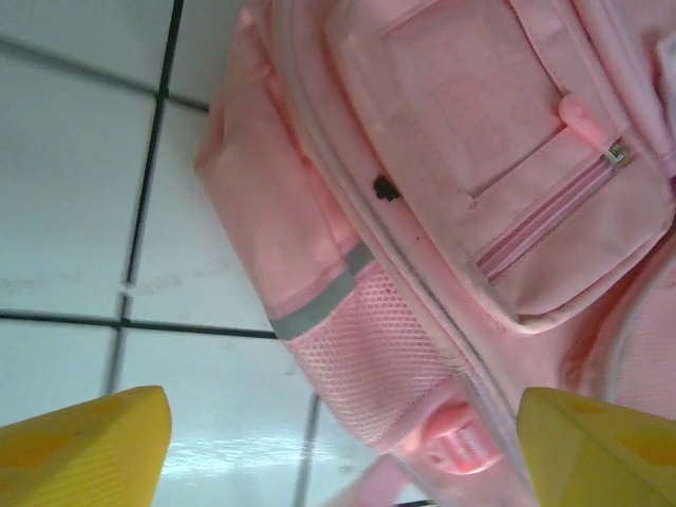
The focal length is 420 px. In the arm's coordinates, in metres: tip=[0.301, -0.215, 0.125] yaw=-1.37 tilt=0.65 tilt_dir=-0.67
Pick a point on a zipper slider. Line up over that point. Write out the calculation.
Zipper slider: at (574, 111)
Spot straight below the gripper: (214, 315)
Error right in the picture ≈ 0.131 m
Error up in the picture ≈ 0.090 m
Picture right, in the arm's axes = (cos(yaw), sin(yaw)) = (cos(-1.37), sin(-1.37)) = (0.199, -0.980)
Picture up, in the arm's axes = (-sin(yaw), cos(yaw)) = (0.980, 0.199)
Move = error right × picture right + error up × picture up = 0.131 × (0.199, -0.980) + 0.090 × (0.980, 0.199) = (0.114, -0.110) m
Target = tip + move = (0.301, -0.215) + (0.114, -0.110) = (0.415, -0.325) m
Length of the move = √(0.114² + (-0.110)²) = 0.158 m
Lined up already (within 0.02 m)? 0.158 ≥ 0.02, so no
